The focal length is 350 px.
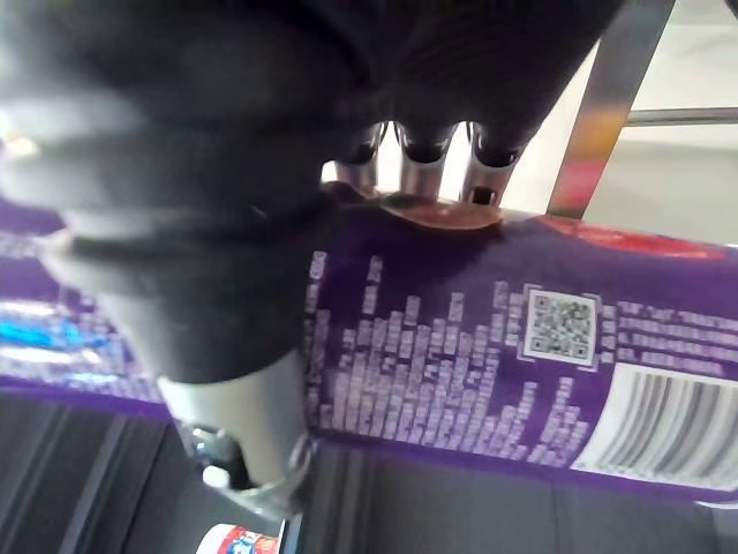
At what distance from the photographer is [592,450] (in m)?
0.085

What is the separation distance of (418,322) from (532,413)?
0.035 m

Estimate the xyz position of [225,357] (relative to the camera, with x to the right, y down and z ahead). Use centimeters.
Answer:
(-2.3, 1.2, 6.0)

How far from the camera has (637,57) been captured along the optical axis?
222 mm

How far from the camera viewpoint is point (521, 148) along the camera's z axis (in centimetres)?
9.6

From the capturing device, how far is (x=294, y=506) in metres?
0.083

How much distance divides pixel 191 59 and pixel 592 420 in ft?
0.332

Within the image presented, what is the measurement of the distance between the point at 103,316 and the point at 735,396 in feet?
0.483

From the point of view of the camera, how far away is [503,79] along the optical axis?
6.2cm

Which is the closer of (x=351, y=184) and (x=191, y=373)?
(x=191, y=373)

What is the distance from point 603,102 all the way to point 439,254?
250mm

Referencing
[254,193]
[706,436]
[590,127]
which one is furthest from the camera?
[590,127]

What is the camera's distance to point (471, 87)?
0.063 metres

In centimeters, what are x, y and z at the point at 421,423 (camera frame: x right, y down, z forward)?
(1.5, 3.3, 8.6)

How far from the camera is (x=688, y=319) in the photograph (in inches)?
3.23

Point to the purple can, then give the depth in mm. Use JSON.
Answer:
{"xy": [484, 345], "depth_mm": 81}

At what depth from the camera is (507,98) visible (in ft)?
0.220

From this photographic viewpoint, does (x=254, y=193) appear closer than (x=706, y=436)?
Yes
